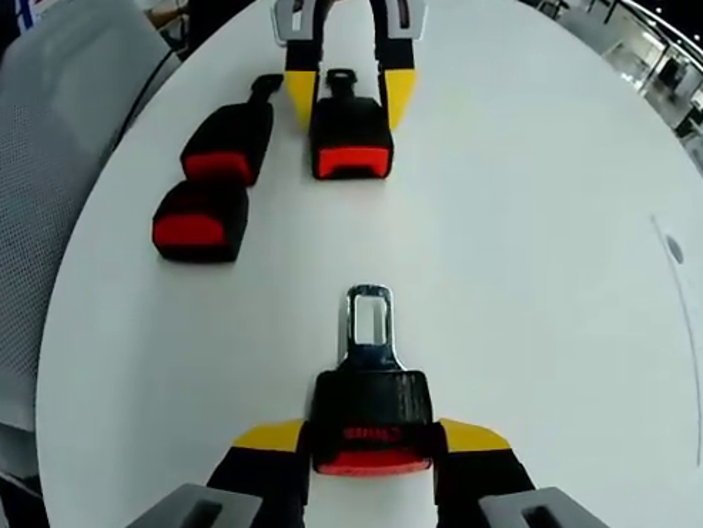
> Is the spot at pixel (186,110) more distant from the camera than 50 centimetres? Yes or no?
no
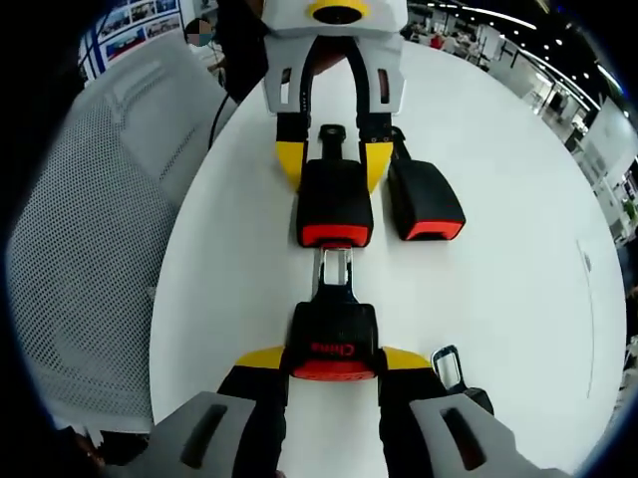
> Is the spot at pixel (327,382) more distant from the camera than 30 centimetres? Yes or no?
no
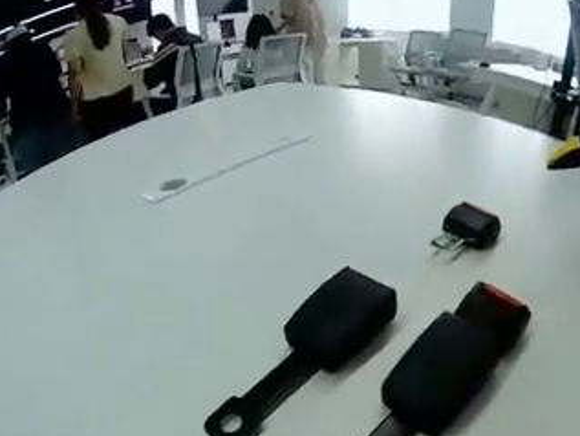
> Is the spot at pixel (348,402) more distant from the camera than 40 centimetres? Yes or no?
no
